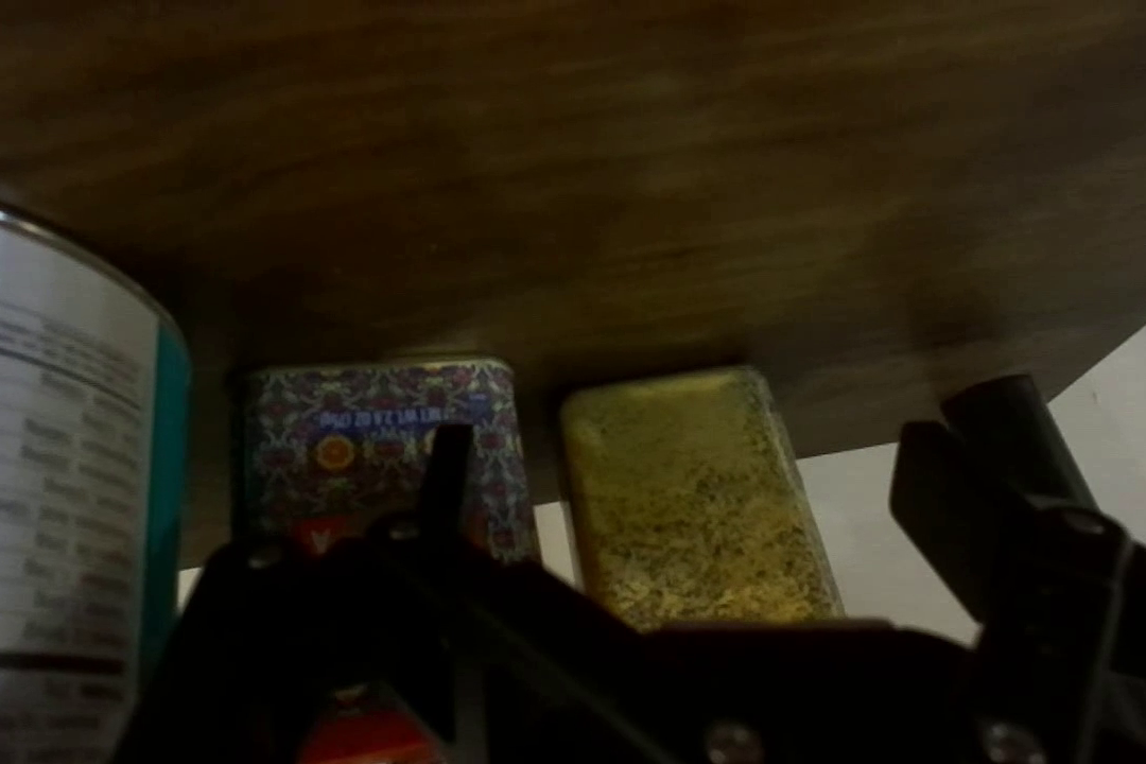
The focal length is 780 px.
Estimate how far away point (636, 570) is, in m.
0.18
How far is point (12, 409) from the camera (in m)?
0.11
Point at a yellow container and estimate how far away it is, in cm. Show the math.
Location: (694, 523)
Edge pixels: (574, 522), (802, 488)
Span in the image = sqrt((802 - 574)^2 + (522 - 488)^2) = 231 px
Physical span: about 5.6 cm
Depth = focal length * physical span / span in the image = 780 * 5.6 / 231 = 18.9 cm
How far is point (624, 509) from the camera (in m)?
0.19
